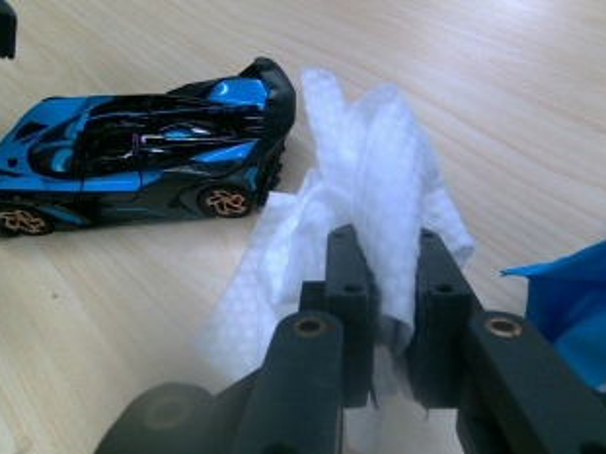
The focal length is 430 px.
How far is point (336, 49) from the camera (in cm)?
25.2
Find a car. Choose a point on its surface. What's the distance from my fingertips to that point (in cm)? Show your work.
Where the fingertips would meet: pixel (375, 257), depth ≈ 11.2 cm
Car: pixel (106, 160), depth ≈ 17.2 cm
Ahead = object depth − fingertip depth = 17.2 − 11.2 = 6.0 cm
Right of the fingertips ≈ -10.5 cm
Down from the fingertips ≈ -3.6 cm
Distance = √(ahead² + right² + down²) = √(6.0² + (-10.5)² + (-3.6)²) = 12.6 cm
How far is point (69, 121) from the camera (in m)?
0.20
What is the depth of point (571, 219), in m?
0.17
